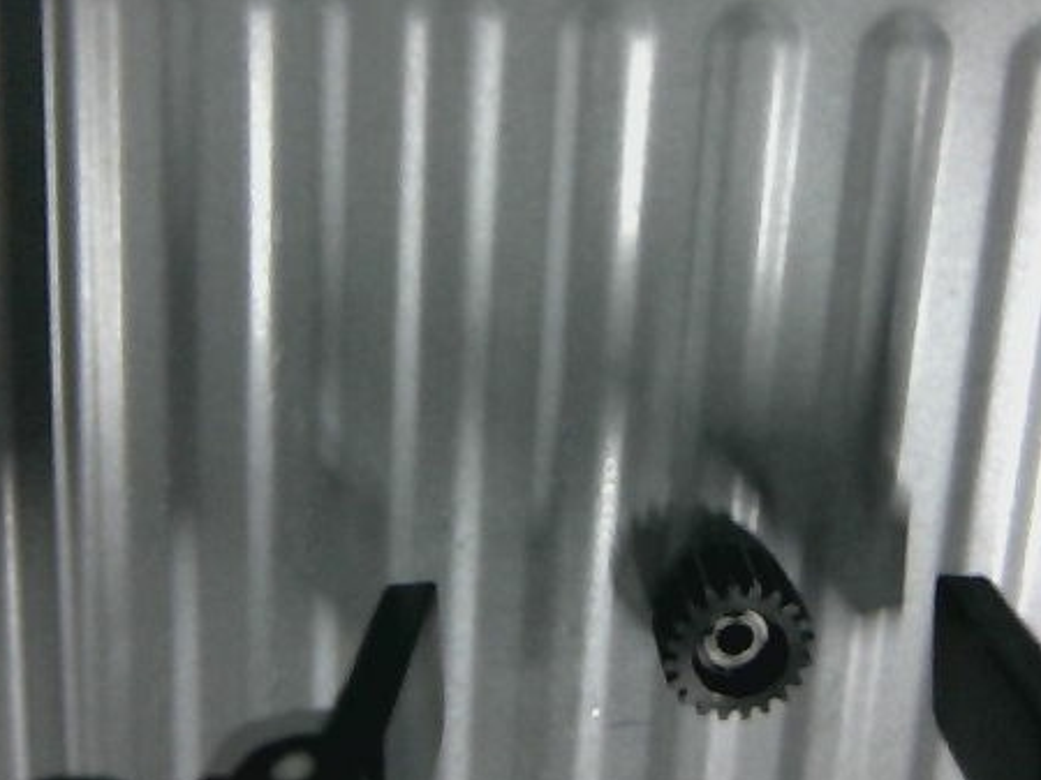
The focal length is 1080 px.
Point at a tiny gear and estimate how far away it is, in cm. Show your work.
Position in the image: (729, 621)
Edges: (673, 563), (783, 695)
Apparent size = √((783 - 673)² + (695 - 563)²) = 172 px
True size ≈ 2.3 cm
Depth = focal length × true size / apparent size = 1080 × 2.3 / 172 = 14.4 cm
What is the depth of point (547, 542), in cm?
15.9
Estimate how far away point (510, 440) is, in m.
0.156
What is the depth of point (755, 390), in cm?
15.5
